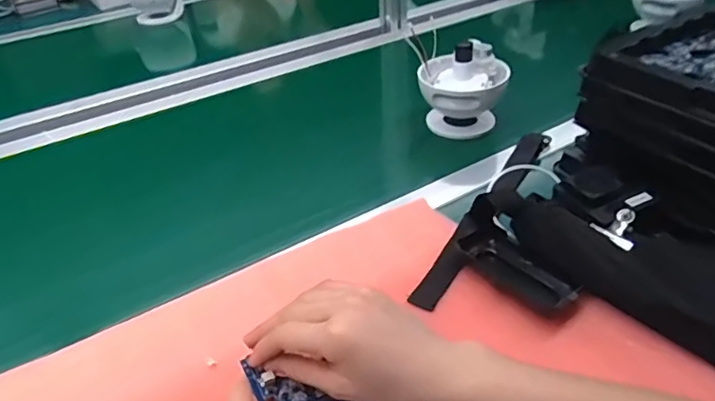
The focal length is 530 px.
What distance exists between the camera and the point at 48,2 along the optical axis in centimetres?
128.0

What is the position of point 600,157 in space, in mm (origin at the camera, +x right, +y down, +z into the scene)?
(273, -48, 599)

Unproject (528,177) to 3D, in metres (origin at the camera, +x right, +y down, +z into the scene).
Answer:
(0.189, -0.025, 0.590)

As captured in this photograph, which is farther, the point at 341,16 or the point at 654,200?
the point at 341,16

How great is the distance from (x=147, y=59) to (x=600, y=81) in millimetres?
1061

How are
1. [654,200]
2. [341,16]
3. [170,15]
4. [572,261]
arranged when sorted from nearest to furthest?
[572,261]
[654,200]
[170,15]
[341,16]

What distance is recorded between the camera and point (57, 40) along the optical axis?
130.2cm

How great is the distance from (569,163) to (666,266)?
205 millimetres

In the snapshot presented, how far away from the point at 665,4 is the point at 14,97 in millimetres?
1433

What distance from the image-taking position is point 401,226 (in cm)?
55.6

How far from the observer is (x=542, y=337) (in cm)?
44.4

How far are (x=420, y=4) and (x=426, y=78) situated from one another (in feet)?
3.152

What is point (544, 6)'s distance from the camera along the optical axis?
3.926 feet

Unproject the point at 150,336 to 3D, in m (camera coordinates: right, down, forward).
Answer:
(-0.179, 0.118, 0.464)

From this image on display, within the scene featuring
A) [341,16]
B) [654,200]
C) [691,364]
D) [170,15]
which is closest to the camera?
[691,364]

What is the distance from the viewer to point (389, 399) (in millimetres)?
335

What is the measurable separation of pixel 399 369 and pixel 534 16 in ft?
3.649

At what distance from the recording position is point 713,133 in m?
0.471

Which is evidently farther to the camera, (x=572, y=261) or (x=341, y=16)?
(x=341, y=16)

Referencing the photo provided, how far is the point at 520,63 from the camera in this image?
4.576 feet

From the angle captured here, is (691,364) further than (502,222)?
No

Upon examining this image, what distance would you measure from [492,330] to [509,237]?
0.108 metres

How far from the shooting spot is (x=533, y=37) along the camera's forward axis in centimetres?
129.1
